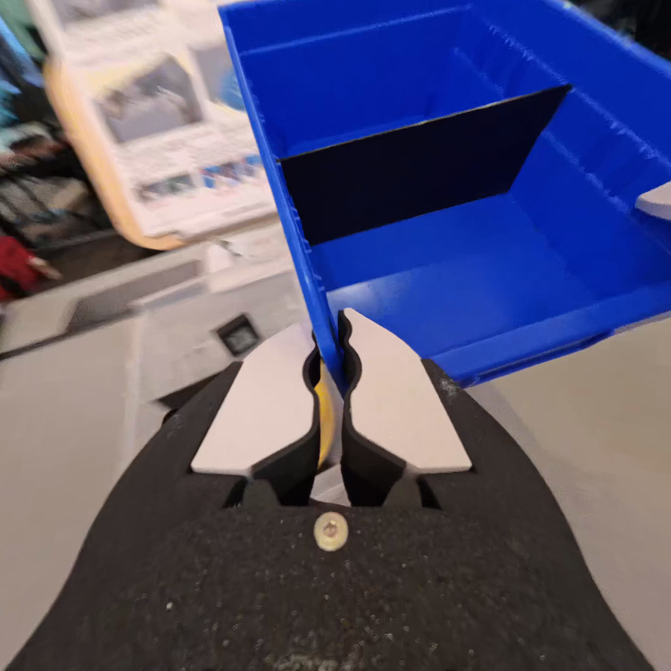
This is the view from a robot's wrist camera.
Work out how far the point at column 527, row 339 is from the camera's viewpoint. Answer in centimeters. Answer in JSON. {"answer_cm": 13.3}
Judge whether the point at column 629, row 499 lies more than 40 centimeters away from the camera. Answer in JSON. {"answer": false}
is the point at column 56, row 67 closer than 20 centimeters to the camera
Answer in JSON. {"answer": false}
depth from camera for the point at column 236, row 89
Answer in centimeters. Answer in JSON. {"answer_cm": 36.6}
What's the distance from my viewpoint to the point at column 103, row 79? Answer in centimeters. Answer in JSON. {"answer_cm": 34.2}
